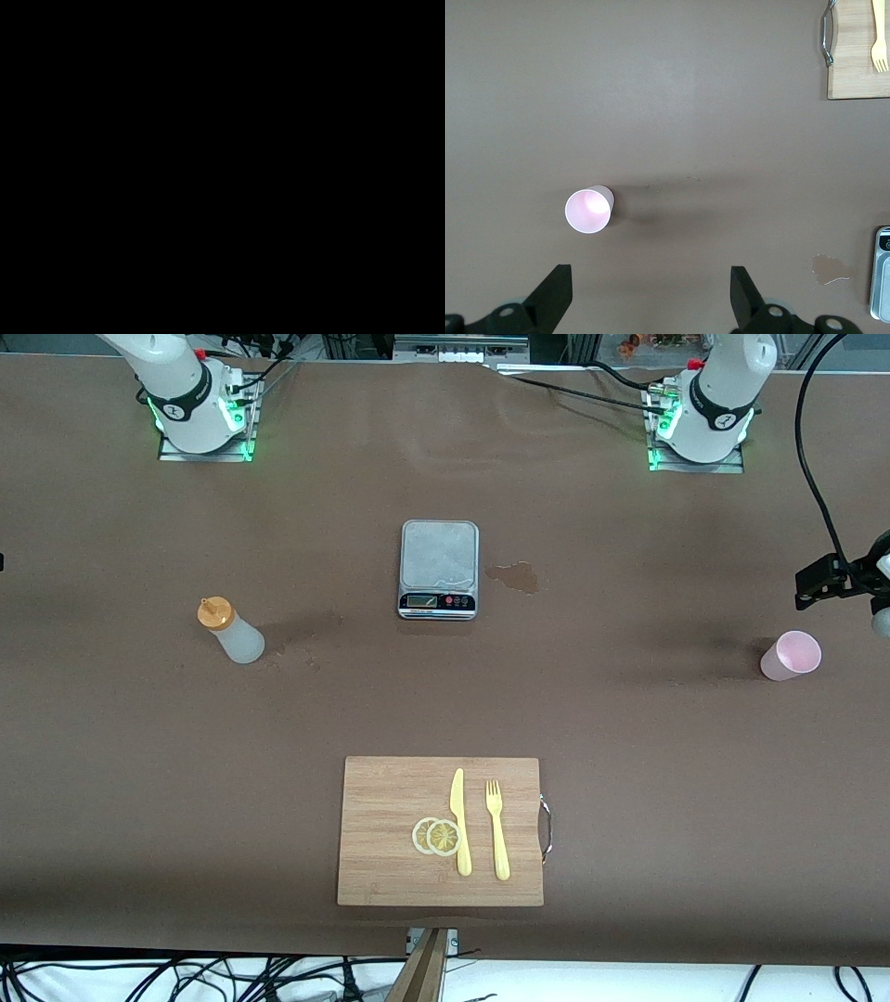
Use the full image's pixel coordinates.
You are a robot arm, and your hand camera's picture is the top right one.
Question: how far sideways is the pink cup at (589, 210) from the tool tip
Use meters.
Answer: left by 0.148 m

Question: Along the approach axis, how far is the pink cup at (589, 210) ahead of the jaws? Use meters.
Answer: 0.362 m

